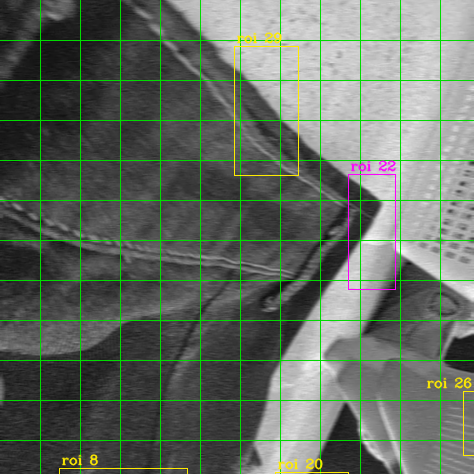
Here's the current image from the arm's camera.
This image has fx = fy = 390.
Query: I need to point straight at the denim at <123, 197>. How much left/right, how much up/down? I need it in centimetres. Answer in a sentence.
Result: 1.8 cm to the left and 3.4 cm up should do it.
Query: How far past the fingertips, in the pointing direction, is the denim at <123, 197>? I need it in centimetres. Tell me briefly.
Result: Roughly 3.0 cm ahead of the tips.
